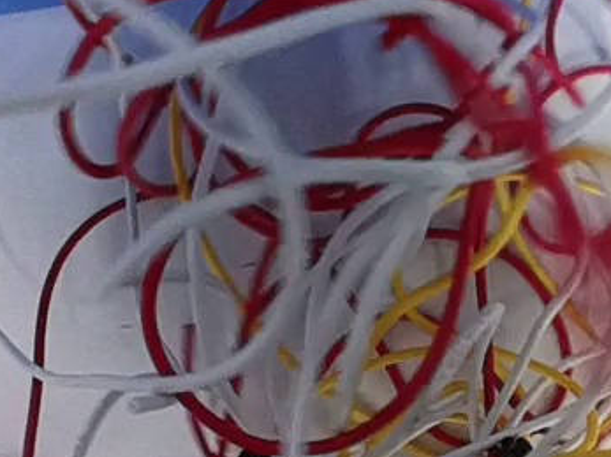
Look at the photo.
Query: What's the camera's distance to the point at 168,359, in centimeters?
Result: 11.0 cm.
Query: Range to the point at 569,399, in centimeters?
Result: It's 10.3 cm away.
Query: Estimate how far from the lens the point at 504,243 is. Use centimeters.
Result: Looks like 9.9 cm.
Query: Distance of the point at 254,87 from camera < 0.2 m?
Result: Yes.
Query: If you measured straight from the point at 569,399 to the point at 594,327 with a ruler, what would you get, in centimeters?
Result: It comes to 1.5 cm.
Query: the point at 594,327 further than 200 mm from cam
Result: No.
